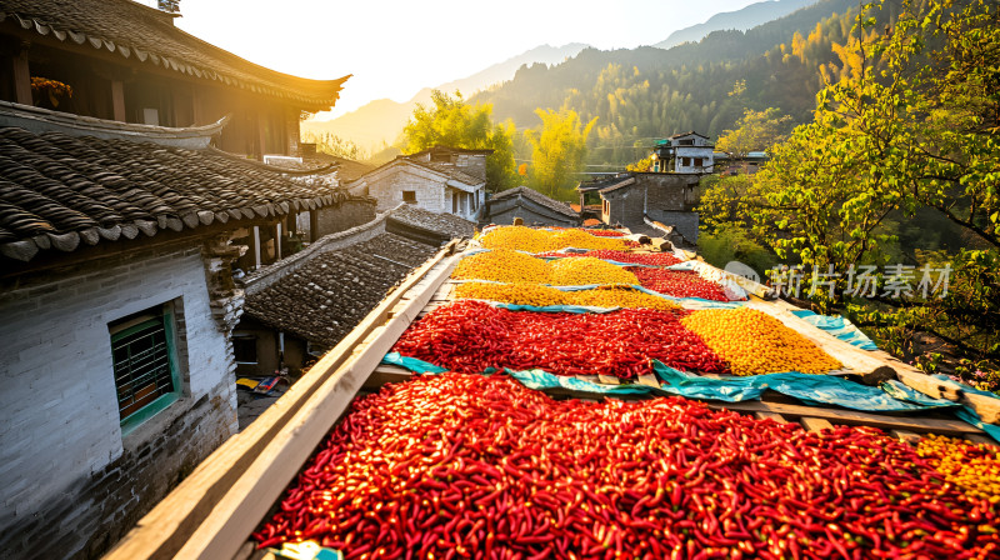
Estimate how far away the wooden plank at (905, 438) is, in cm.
314.9
